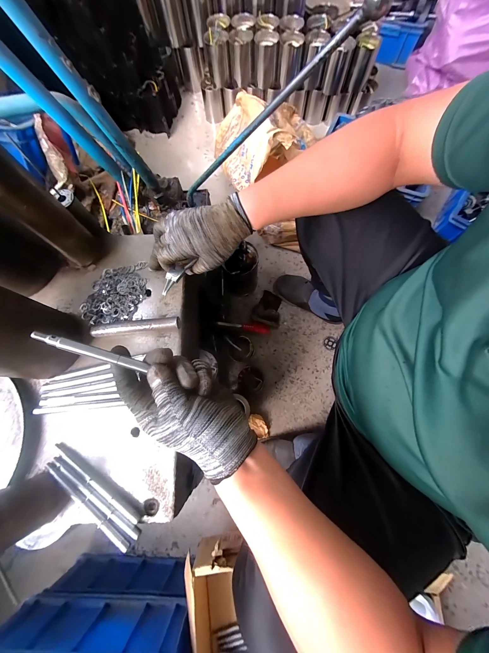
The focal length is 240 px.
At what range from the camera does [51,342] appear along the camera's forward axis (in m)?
0.232

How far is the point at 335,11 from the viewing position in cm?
102.8

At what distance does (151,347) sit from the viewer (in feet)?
1.281

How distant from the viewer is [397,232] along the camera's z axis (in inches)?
15.66

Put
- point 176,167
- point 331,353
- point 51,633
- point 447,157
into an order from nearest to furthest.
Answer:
point 447,157 → point 51,633 → point 331,353 → point 176,167

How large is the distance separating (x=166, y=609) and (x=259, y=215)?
2.681 feet

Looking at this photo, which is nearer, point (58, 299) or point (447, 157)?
point (447, 157)

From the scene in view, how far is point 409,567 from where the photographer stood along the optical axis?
1.012ft

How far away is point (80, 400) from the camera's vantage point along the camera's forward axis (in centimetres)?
36.5

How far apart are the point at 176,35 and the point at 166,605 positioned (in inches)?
75.92

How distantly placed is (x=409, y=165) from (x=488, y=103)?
0.270 ft

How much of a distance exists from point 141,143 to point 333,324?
1181 mm

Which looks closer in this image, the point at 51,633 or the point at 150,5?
the point at 51,633

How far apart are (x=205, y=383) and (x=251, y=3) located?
148.8 cm

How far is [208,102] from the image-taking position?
1.070m

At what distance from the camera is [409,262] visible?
0.413 m

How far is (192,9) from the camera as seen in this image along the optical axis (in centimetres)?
94.7

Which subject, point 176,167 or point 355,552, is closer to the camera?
point 355,552

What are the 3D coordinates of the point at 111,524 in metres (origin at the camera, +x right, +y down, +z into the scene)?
(-0.177, 0.263, 0.319)

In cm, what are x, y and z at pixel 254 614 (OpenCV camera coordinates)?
(1.1, 33.1, 27.5)

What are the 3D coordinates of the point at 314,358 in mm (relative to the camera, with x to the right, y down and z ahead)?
(237, 110, 813)

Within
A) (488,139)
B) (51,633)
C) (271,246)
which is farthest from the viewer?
(271,246)

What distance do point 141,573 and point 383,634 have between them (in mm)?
705
